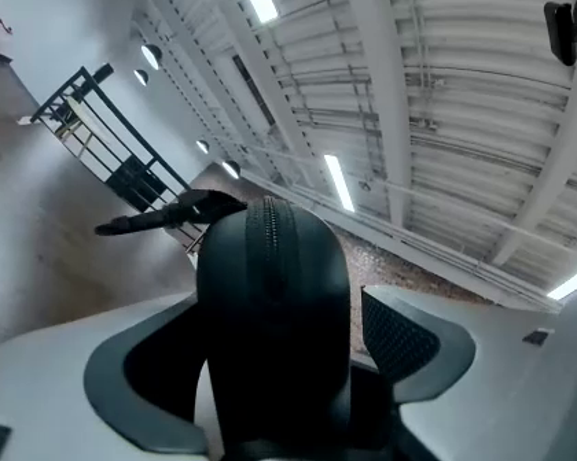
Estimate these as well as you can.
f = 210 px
**Question:** Does point 246,139 appear deeper in the image than point 456,228?
A. Yes
B. No
**Answer:** A

**Question:** How far is point 243,91 to point 231,137?
A. 2.39 m
B. 4.06 m
**Answer:** A

**Question:** How far away does point 243,91 sit from the point where this was shot?
A. 0.84 m
B. 2.89 m
C. 1.56 m
D. 5.34 m
**Answer:** B

